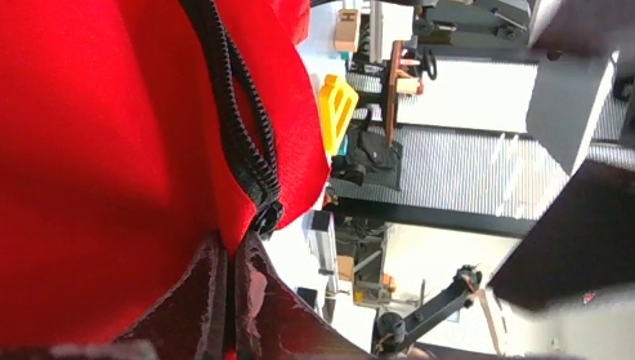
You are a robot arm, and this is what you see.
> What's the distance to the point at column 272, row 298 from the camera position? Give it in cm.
9.7
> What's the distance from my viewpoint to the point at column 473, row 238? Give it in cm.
444.2
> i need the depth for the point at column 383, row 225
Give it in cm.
483.3
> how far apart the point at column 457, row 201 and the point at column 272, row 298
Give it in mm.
4423
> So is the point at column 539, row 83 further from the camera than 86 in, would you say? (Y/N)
N
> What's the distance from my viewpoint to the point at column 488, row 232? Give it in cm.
435.1
